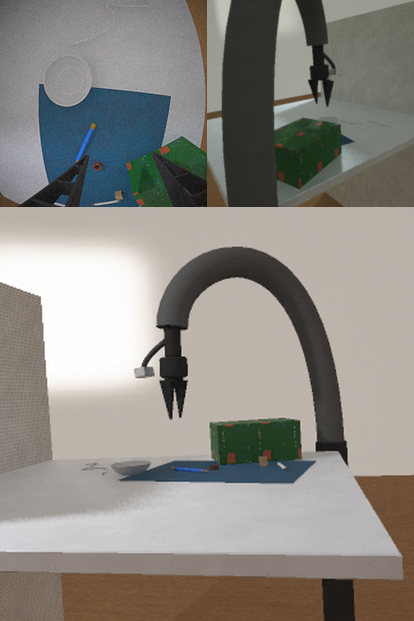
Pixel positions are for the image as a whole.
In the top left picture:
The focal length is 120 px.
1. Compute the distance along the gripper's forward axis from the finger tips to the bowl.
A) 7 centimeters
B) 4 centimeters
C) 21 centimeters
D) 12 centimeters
D)
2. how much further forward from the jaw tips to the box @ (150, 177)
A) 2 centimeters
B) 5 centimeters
B)
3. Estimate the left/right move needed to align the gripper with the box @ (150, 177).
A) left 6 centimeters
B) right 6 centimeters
B)
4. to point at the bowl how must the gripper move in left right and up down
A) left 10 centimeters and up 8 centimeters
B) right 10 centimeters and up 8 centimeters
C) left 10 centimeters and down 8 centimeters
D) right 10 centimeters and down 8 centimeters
A)
